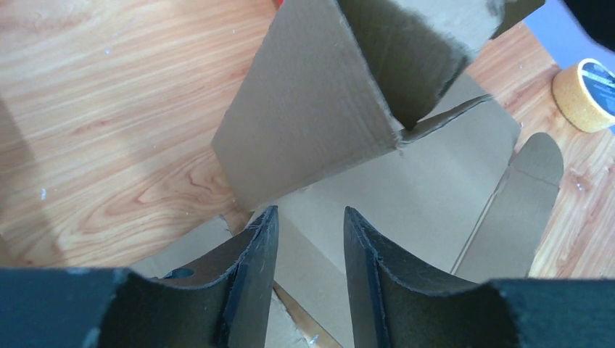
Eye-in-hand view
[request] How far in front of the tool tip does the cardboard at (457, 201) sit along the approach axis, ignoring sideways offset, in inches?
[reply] About 4.4 in.
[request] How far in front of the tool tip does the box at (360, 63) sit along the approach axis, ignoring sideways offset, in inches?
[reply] About 0.4 in.
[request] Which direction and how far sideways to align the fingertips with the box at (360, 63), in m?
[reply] Maybe 0.016 m to the right.
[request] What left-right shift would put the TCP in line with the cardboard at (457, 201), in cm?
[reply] 15.7 cm to the right.
